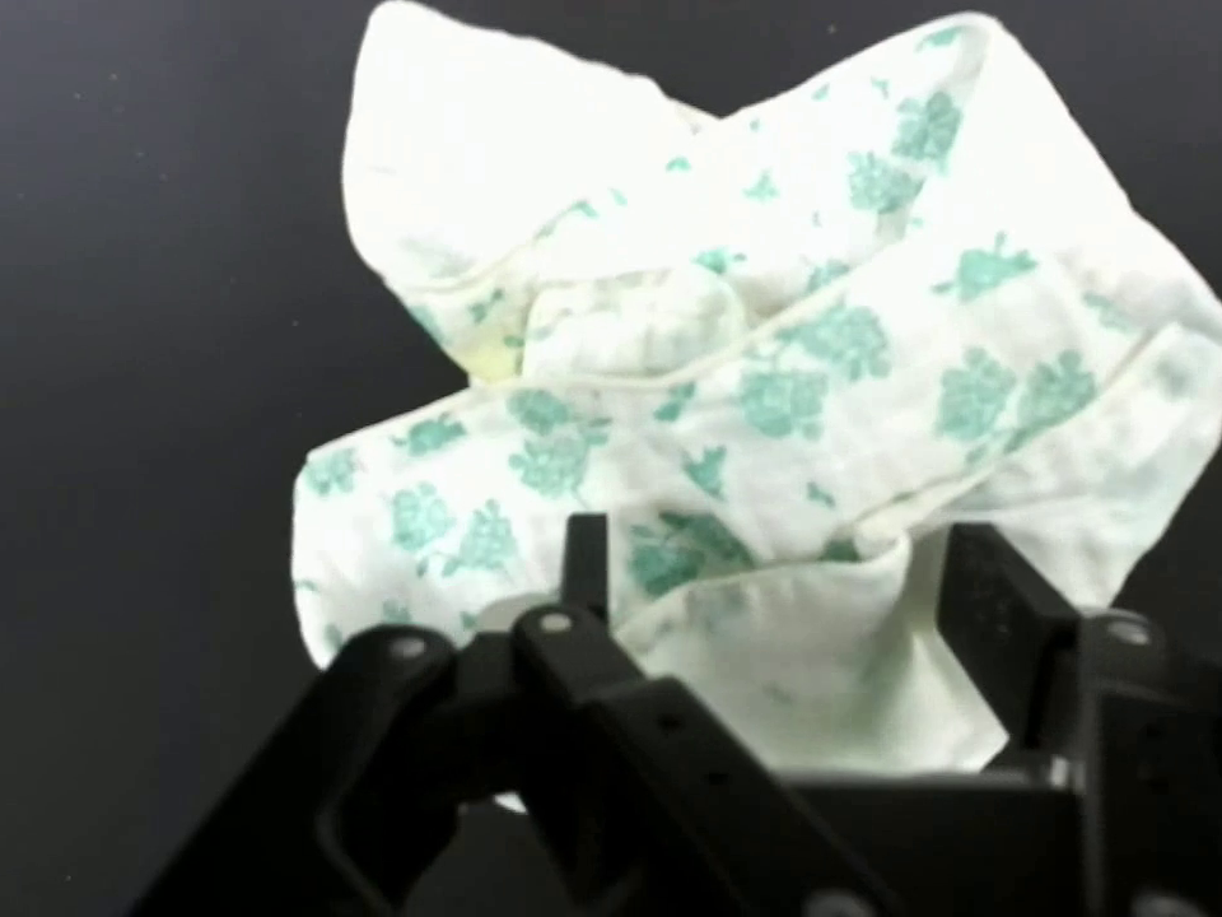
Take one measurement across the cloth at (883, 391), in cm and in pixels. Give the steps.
True span: about 13.7 cm
Endpoints: (421, 324), (1218, 441)
Span in pixels = sqrt((1218 - 421)^2 + (441 - 324)^2) = 806 px
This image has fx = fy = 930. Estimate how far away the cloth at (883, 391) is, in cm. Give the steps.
Distance from the camera = focal length * true span / span in pixels = 930 * 13.7 / 806 = 15.8 cm
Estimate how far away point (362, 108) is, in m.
0.149
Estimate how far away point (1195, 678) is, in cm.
12.0
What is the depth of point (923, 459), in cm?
15.5
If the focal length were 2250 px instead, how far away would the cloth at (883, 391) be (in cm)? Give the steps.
Distance from the camera = focal length * true span / span in pixels = 2250 * 13.7 / 806 = 38.2 cm
